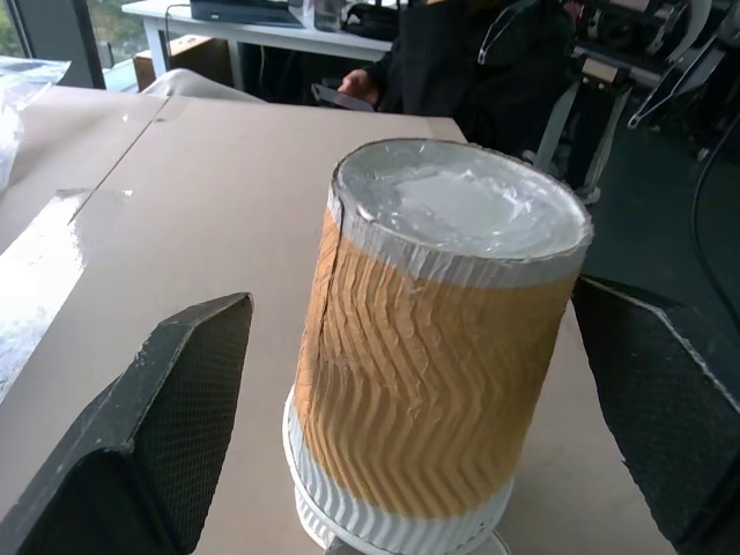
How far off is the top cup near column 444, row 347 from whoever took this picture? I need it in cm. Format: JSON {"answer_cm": 7.8}
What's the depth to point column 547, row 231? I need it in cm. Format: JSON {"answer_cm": 8.0}
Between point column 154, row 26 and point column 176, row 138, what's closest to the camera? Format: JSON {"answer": "point column 176, row 138"}
